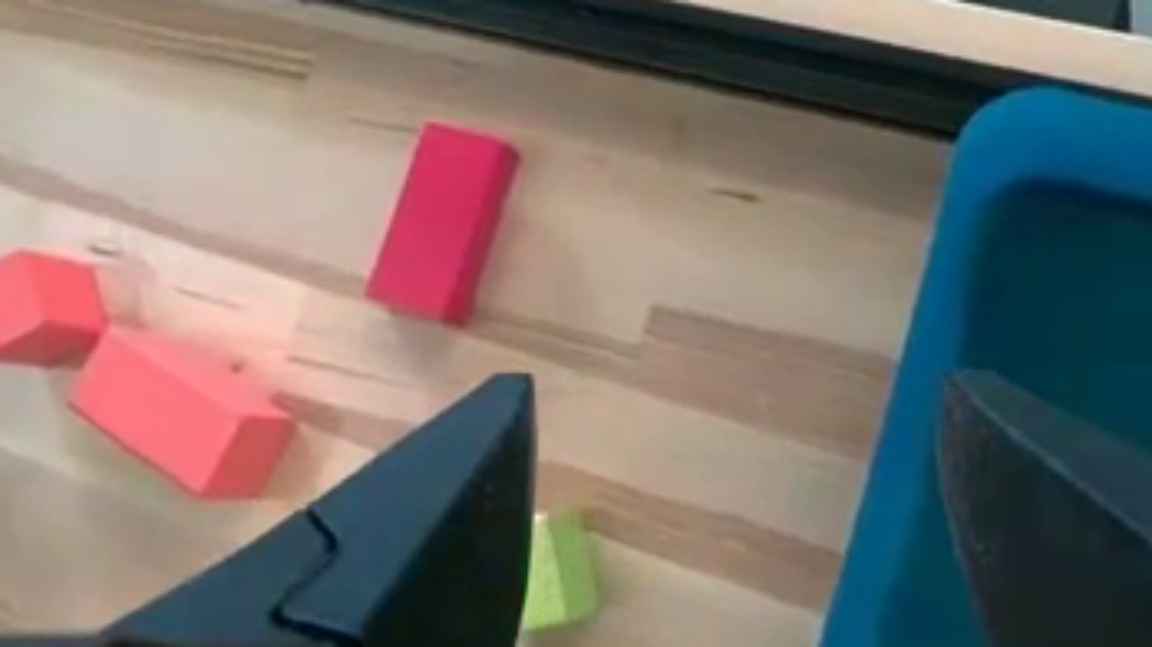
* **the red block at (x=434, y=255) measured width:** 3 centimetres
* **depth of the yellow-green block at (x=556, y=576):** 29 centimetres
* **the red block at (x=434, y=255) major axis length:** 6 centimetres
